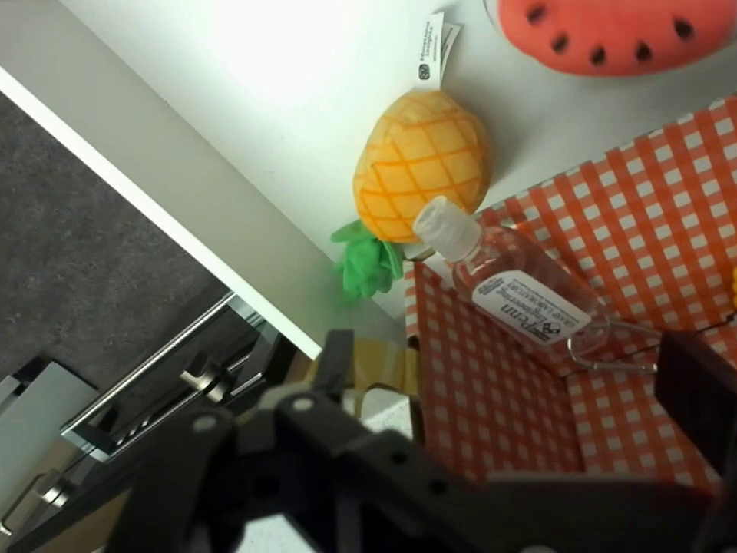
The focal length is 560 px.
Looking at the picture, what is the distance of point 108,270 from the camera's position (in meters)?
1.480

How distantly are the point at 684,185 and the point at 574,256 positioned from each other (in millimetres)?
59

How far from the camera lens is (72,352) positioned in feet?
5.486

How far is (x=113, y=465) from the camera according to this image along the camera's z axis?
2.359 ft

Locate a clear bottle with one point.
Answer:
(533, 302)

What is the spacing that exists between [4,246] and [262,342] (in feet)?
4.102

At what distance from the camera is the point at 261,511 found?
0.384 ft

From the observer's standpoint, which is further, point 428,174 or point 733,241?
point 428,174

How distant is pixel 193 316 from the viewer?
72.2cm

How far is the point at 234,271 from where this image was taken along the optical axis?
0.369 metres

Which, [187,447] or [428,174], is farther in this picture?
[428,174]

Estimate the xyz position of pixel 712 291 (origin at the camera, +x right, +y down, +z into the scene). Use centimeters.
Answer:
(17.0, 0.7, 27.2)

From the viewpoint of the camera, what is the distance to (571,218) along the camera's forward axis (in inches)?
10.61

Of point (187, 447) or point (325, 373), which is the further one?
point (325, 373)

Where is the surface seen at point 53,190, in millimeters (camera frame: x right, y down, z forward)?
(-747, -206, 1376)

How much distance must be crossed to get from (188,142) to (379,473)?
360mm

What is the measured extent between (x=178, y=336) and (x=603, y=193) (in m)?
0.598

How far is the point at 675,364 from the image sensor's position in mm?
145
